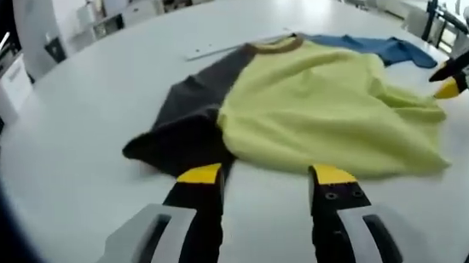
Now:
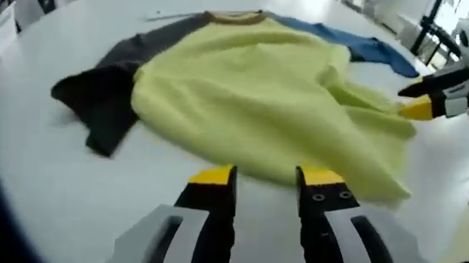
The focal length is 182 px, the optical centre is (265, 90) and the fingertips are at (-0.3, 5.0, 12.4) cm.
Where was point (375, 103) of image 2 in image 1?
[413, 100]
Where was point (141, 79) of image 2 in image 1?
[226, 122]
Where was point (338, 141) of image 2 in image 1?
[399, 137]
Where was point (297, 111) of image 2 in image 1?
[369, 122]
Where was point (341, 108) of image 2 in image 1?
[392, 111]
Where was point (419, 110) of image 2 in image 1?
[449, 89]
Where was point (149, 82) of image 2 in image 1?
[236, 124]
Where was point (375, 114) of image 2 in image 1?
[417, 110]
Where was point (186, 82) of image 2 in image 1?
[269, 116]
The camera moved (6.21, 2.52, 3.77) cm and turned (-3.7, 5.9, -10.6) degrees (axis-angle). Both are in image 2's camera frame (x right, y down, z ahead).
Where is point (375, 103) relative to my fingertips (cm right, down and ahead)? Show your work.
In image 1: (413, 100)
Lens distortion: too large to triangulate
Depth by eye ≈ 20.3 cm
Right of the camera ≈ 14.3 cm
Down from the camera ≈ 1.7 cm
From the fingertips = (right, down, depth) − fingertips = (14.3, 1.7, 20.3) − (-0.3, 5.0, 12.4) = (14.6, -3.3, 7.9) cm
Would the fingertips close on that exact spot? no
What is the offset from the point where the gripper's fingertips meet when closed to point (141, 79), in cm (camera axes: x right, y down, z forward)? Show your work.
In image 1: (226, 122)
Lens distortion: too large to triangulate
Depth by eye ≈ 15.7 cm
Right of the camera ≈ -12.9 cm
Down from the camera ≈ -1.1 cm
From the fingertips = (right, down, depth) − fingertips = (-12.9, -1.1, 15.7) − (-0.3, 5.0, 12.4) = (-12.6, -6.1, 3.3) cm
Would the fingertips close on that exact spot? no
